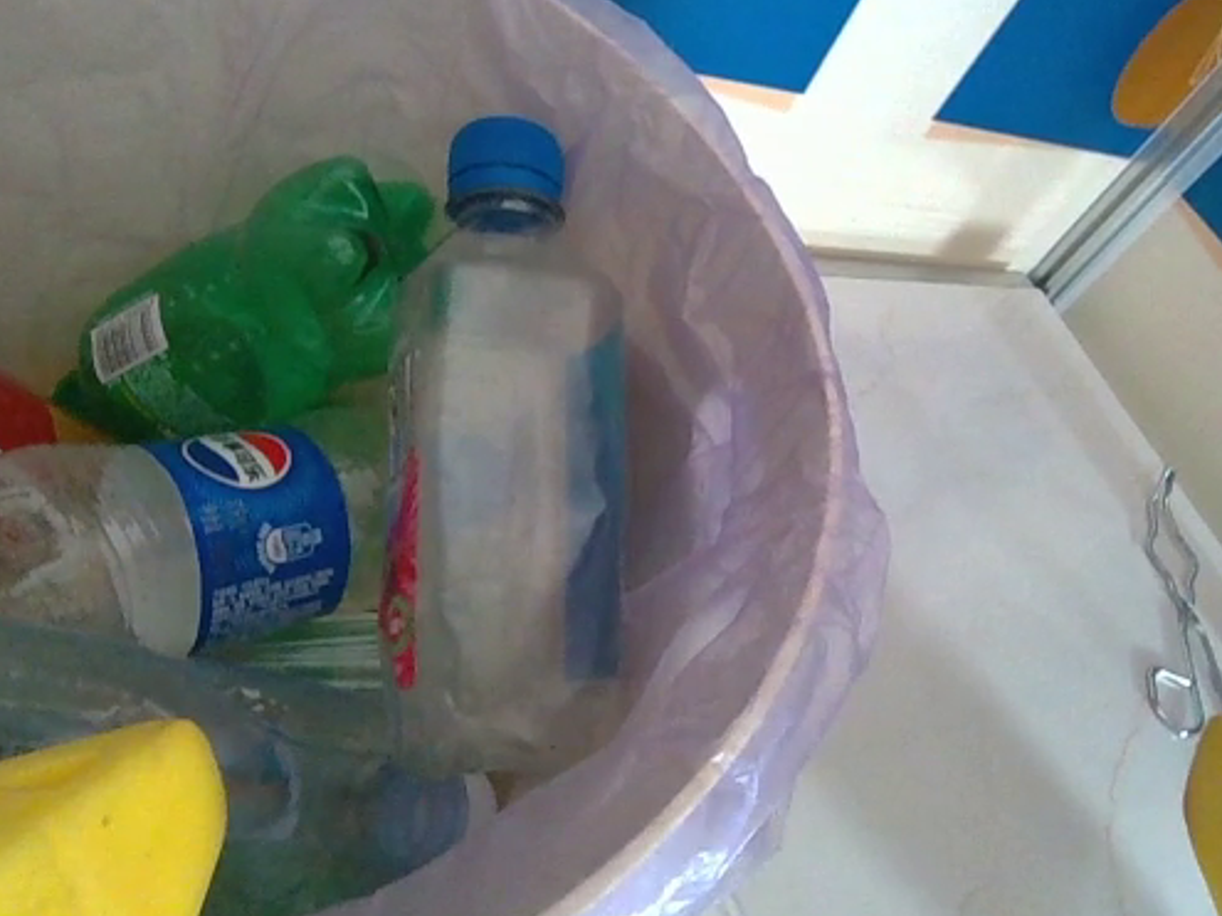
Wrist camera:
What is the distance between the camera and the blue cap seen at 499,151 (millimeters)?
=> 249 millimeters
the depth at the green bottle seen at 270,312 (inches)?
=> 10.4 inches
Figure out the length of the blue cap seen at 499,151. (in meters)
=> 0.029 meters
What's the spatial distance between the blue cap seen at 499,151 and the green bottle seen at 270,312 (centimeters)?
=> 7.8 centimeters
